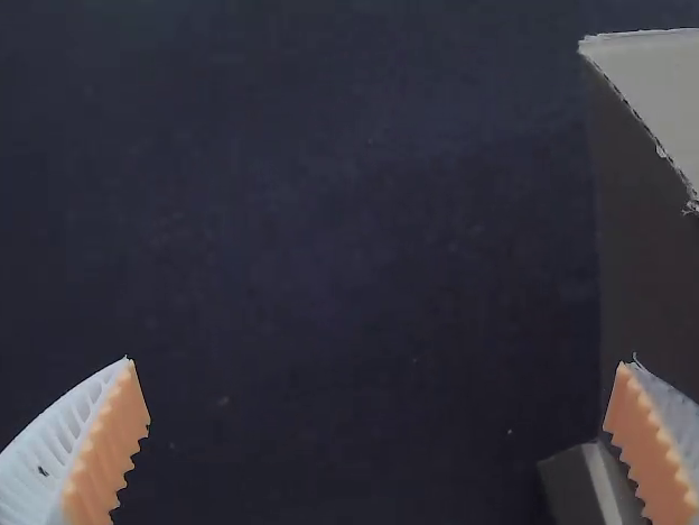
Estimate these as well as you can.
> How much distance separates the camera from the surface at (519, 436) (cm)?
27.3 centimeters
> the surface at (407, 470) vs the surface at (244, 301), which is further away
the surface at (244, 301)
> Is the surface at (580, 331) in excess of 10 centimeters from the lens? Yes or no?
yes
> Say the depth of the surface at (287, 295). [cm]
31.4 centimeters
